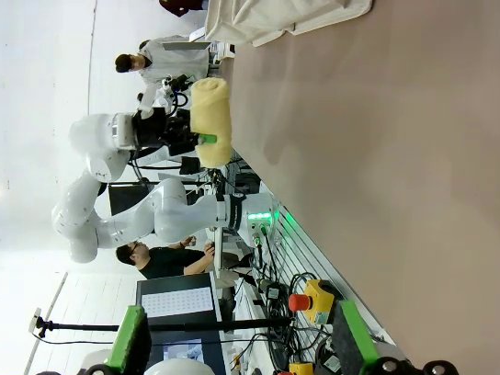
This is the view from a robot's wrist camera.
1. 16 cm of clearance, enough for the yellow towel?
Yes
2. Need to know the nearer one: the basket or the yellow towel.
The basket
